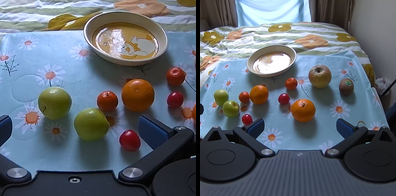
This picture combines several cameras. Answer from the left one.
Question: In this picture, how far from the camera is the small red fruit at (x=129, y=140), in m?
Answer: about 0.276m

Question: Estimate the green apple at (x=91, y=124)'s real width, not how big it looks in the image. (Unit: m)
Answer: about 0.050m

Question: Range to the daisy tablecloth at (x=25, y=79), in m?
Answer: about 0.403m

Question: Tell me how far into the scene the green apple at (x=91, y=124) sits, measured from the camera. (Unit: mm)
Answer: about 278mm

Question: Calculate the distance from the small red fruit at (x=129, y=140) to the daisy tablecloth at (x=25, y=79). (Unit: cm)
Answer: about 24.2cm

